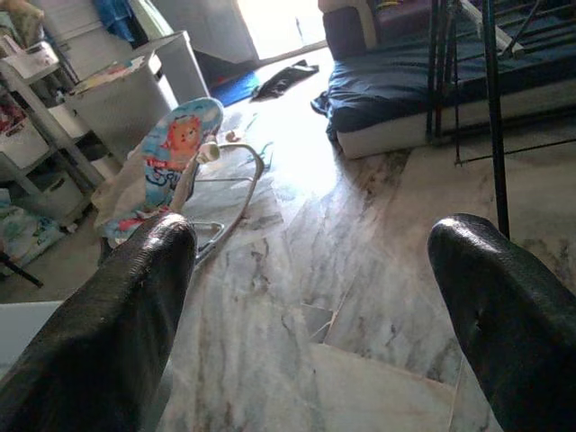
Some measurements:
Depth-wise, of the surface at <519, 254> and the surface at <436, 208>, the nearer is the surface at <519, 254>.
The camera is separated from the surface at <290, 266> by 41.8 inches.
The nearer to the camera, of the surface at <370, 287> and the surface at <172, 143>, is the surface at <370, 287>.
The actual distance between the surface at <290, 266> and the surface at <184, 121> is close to 29.6 inches.
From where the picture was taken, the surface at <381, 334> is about 32.3 inches away.
